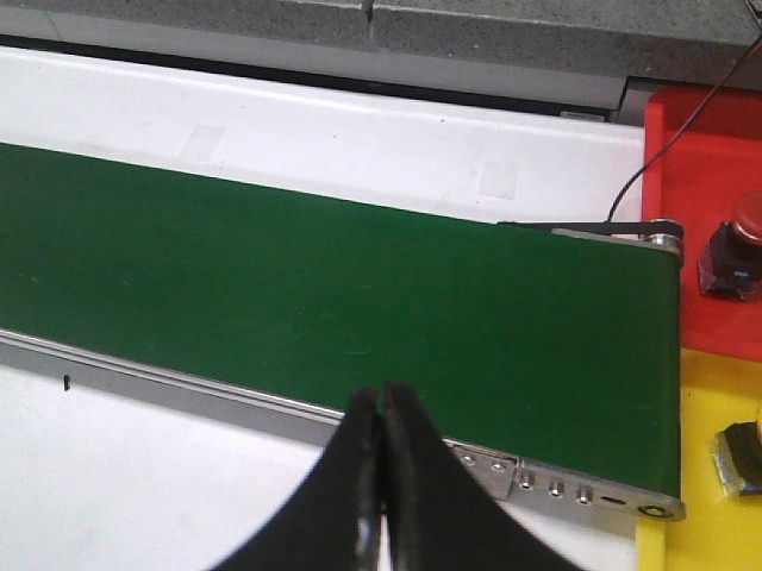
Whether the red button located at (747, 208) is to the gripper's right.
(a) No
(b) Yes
b

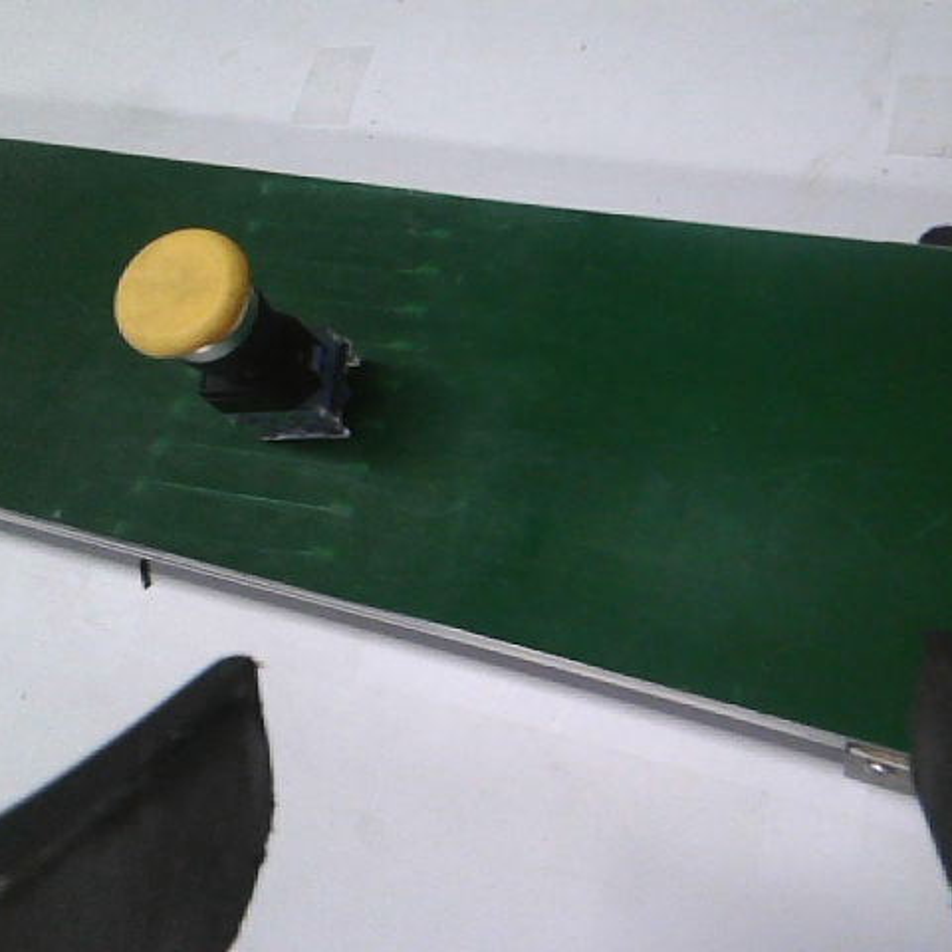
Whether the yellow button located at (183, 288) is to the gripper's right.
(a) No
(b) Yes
a

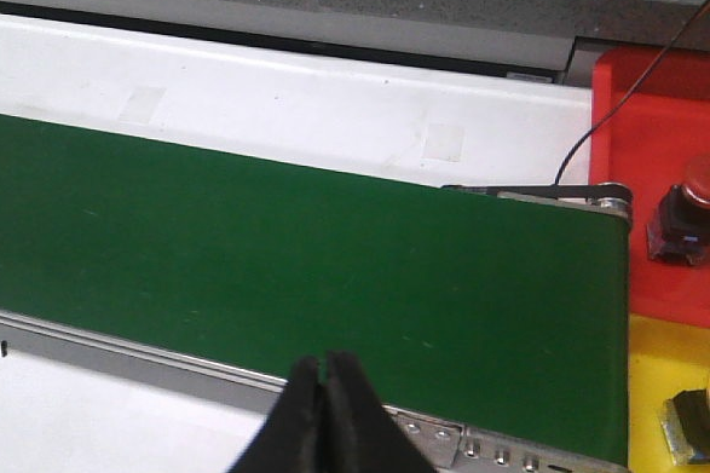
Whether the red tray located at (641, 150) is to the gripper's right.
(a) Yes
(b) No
a

